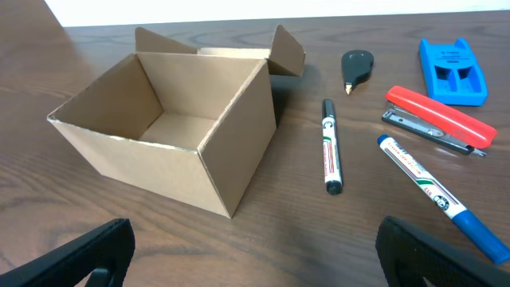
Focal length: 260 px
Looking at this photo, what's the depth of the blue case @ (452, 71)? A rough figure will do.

Approx. 12 in.

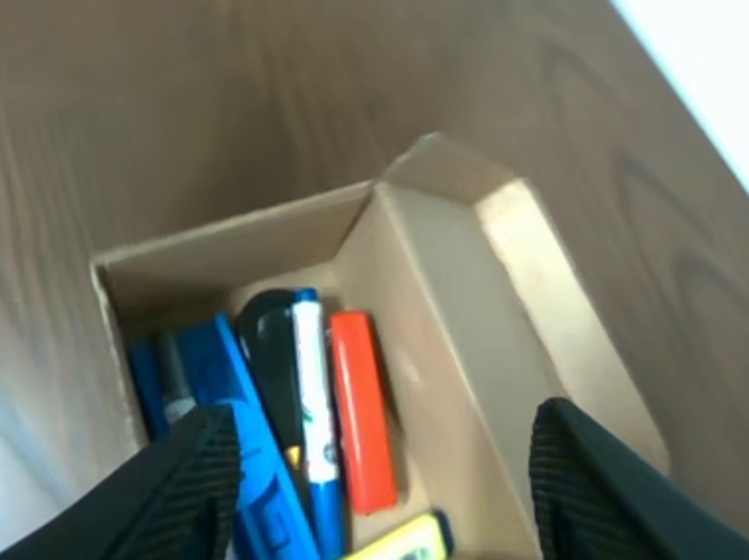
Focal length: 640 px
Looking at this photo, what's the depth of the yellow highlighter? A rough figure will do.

Approx. 13 in.

